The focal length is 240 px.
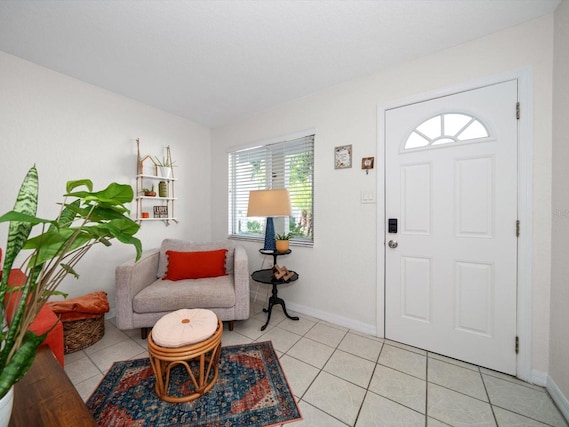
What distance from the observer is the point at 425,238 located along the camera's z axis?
76.2 inches

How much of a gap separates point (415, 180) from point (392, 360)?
54.9 inches

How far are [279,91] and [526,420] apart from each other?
9.57 feet

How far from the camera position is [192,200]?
10.1ft

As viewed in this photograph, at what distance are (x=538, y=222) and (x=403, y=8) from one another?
1.59 m

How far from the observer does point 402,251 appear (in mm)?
2025

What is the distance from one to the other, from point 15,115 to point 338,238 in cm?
292

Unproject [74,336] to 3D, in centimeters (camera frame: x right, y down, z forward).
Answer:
(-165, 96, 174)

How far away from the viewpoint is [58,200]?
1987mm

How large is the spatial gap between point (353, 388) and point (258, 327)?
3.22ft

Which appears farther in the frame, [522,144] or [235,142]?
[235,142]

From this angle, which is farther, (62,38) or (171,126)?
(171,126)

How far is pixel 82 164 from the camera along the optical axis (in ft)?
6.96

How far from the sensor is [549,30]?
1568mm

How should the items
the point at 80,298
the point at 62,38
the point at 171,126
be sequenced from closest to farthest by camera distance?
the point at 62,38 → the point at 80,298 → the point at 171,126

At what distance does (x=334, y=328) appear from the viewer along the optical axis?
226 cm

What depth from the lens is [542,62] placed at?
158 cm

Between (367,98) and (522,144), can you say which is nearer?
(522,144)

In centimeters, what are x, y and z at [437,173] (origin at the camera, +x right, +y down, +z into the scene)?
(116, -31, 187)

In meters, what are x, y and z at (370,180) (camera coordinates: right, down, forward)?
(0.75, -0.29, 2.14)

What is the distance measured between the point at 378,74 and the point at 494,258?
5.58ft

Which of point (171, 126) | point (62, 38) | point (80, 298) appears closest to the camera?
point (62, 38)

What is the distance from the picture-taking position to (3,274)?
1.80 feet
